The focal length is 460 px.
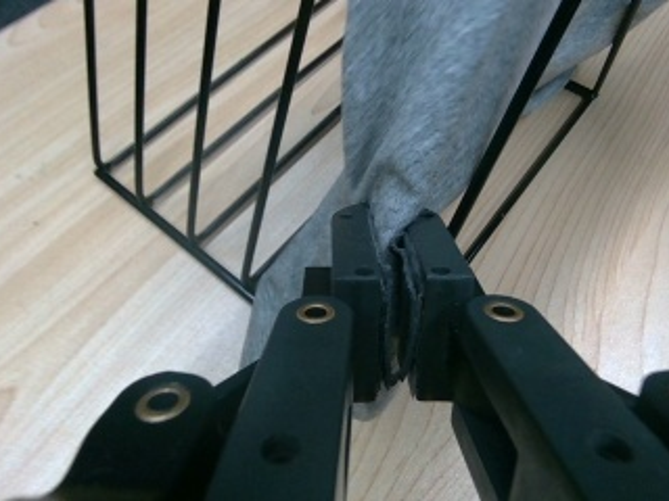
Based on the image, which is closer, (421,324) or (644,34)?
(421,324)

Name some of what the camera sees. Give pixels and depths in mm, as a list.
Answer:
- grey cloth (429, 115): 118 mm

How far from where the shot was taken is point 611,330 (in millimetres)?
174

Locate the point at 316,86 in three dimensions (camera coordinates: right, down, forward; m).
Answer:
(-0.009, -0.087, 0.240)

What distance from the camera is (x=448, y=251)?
92 millimetres

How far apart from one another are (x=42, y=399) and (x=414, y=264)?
0.15m

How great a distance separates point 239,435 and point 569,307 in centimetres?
16.3

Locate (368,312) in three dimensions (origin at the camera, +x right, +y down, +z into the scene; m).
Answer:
(0.007, 0.012, 0.085)

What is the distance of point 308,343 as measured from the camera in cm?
6.9

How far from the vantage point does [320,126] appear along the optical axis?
8.94 inches

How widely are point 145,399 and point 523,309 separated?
0.06 m

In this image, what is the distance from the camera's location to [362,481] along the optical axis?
152 millimetres

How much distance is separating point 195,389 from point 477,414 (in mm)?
47

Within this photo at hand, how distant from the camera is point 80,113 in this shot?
235 mm

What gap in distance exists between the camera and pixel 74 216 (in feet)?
0.68

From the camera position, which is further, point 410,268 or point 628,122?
point 628,122

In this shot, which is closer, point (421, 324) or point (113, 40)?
point (421, 324)

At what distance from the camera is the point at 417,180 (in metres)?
0.11
